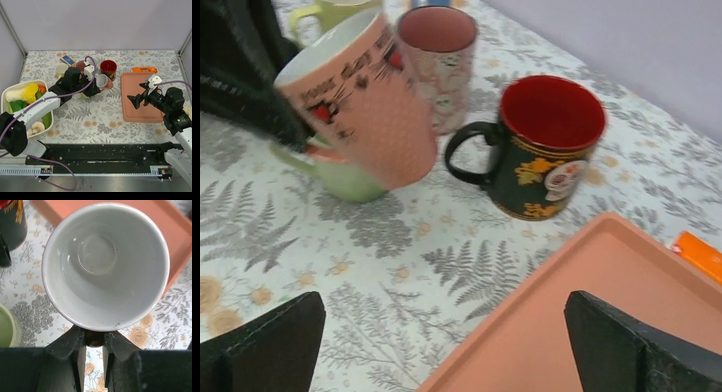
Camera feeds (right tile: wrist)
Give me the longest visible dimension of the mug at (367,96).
Estimated 9.9 cm.
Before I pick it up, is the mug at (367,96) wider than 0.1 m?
No
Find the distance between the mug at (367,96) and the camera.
Maybe 22.1 cm.
